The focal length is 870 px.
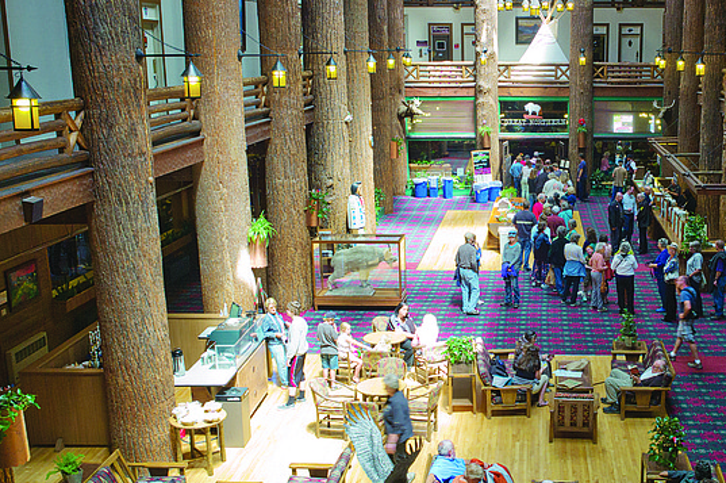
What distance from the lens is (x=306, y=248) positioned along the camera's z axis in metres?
16.4

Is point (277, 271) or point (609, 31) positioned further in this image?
point (609, 31)

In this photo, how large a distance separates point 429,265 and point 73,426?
9718mm

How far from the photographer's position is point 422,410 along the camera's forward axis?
37.2 ft

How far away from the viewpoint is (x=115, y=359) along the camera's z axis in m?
10.5

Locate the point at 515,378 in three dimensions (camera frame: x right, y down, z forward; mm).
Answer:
(2110, 1886, 11844)

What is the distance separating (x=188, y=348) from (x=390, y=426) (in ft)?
21.4

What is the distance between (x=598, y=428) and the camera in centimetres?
1106

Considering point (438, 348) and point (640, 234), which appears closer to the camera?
point (438, 348)

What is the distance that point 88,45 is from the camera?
9.91 m

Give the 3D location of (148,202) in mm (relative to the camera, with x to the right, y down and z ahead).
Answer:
(-2327, -428, 10447)

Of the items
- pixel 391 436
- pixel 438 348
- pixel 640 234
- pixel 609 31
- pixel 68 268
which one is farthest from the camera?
pixel 609 31

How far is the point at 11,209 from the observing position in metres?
8.78

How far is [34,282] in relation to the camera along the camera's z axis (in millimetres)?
14454

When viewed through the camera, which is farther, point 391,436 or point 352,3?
point 352,3

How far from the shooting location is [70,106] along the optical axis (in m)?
9.80

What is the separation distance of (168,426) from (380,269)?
742 cm

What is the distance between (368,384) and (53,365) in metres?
4.38

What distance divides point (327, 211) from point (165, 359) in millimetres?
7517

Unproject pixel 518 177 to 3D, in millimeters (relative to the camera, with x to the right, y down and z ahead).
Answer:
(4617, -1877, 25531)

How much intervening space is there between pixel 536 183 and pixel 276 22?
960 centimetres

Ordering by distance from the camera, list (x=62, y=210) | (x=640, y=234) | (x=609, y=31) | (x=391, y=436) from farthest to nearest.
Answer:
1. (x=609, y=31)
2. (x=640, y=234)
3. (x=62, y=210)
4. (x=391, y=436)

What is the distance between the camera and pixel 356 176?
20.9 m
